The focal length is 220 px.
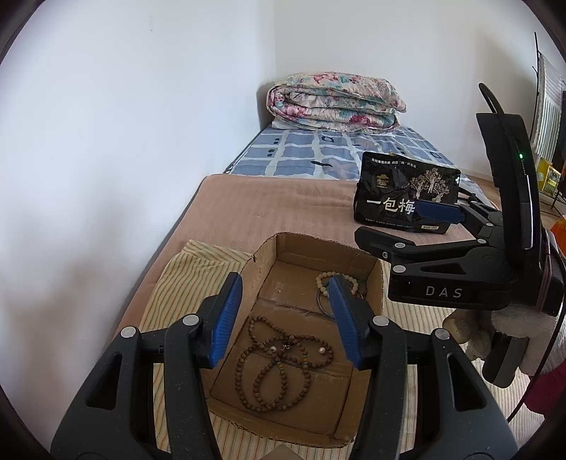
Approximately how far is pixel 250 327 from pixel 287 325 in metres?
0.049

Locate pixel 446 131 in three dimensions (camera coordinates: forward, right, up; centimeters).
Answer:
(130.9, 133.7, 75.4)

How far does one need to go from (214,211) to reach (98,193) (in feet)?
0.885

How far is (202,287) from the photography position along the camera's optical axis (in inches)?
12.45

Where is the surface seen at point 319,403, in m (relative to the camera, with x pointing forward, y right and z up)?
(0.184, 0.040, -0.205)

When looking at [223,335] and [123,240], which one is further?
[123,240]

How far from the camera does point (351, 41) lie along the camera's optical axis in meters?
1.057

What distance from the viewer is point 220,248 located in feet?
1.254

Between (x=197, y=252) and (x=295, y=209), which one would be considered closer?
(x=197, y=252)

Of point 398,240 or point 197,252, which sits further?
point 197,252

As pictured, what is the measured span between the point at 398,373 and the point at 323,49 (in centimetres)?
165.9

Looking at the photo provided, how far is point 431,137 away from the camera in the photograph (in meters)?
1.379

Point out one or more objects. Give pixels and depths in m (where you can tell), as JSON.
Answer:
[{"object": "long brown bead necklace", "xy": [283, 364]}, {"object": "pale bead bracelet", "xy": [321, 283]}, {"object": "open cardboard box", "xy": [255, 269], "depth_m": 0.298}, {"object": "folded floral quilt", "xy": [333, 103], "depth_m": 0.975}, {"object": "black snack bag", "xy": [403, 191], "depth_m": 0.398}]

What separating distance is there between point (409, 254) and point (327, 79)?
1.081m

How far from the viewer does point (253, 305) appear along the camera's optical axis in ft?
0.955

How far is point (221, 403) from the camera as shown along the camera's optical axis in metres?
0.178

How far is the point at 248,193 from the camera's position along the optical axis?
0.533 m

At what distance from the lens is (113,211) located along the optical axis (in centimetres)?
27.3
